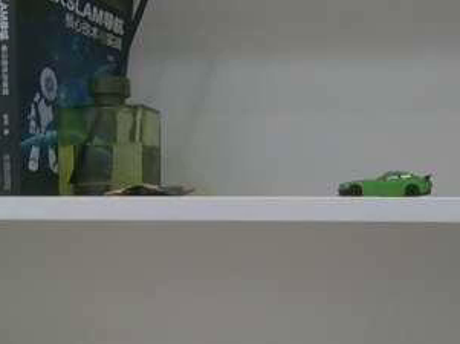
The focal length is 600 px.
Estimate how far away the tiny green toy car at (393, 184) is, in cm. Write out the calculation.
True span ≈ 7.9 cm
Endpoints: (341, 184), (431, 184)
Span in the image = 431 − 341 = 90 px
Depth = focal length × true span / span in the image = 600 × 7.9 / 90 = 52.7 cm
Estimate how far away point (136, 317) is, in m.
0.718
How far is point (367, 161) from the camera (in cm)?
67.0
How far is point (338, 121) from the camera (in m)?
0.670
